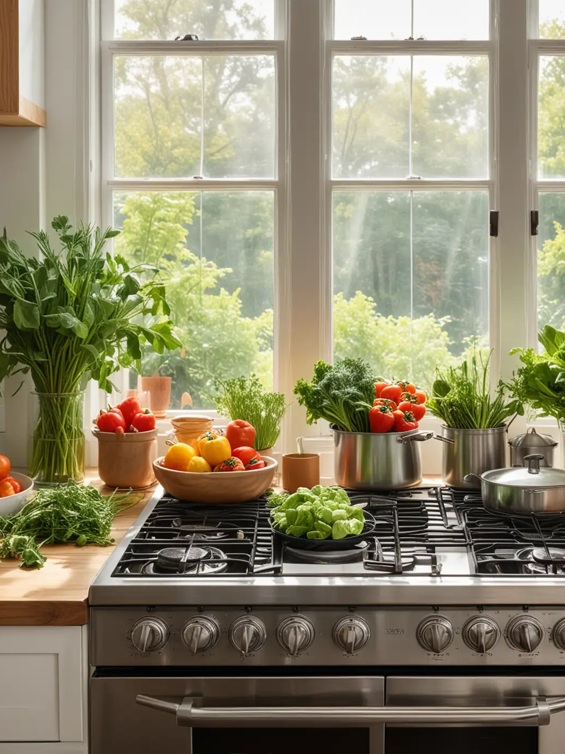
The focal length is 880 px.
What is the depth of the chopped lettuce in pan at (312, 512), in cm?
212.3
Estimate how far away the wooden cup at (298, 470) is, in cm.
256.6
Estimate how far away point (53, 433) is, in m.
2.672
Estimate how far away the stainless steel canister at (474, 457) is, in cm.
261.7
